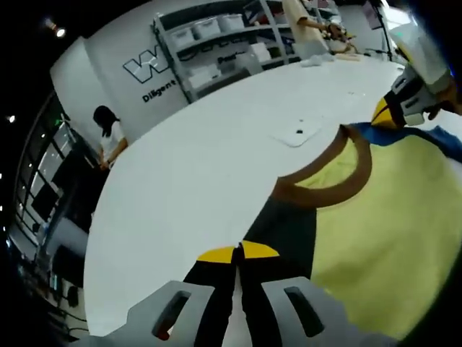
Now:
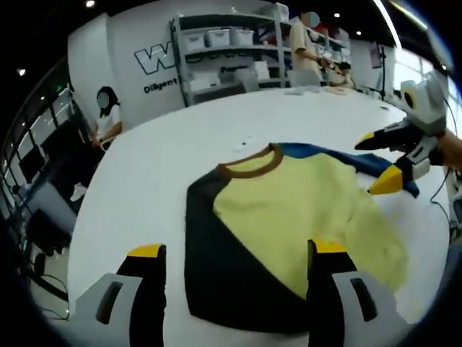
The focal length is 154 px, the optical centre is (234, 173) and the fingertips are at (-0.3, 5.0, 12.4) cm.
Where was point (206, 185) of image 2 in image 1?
[278, 233]
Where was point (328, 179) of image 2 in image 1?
[437, 175]
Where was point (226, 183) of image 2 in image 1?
[313, 222]
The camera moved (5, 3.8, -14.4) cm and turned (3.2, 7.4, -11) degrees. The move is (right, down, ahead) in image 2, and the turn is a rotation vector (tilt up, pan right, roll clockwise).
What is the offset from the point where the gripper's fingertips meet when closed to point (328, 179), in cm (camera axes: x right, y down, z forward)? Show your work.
Match in image 1: (437, 175)
Lens distortion: too large to triangulate
Depth by eye ~ 22.8 cm
Right of the camera ~ 16.1 cm
Down from the camera ~ 1.1 cm
From the fingertips = (right, down, depth) - fingertips = (16.1, 1.1, 22.8) - (-0.3, 5.0, 12.4) = (16.4, -3.9, 10.4) cm
Between the fingers? no
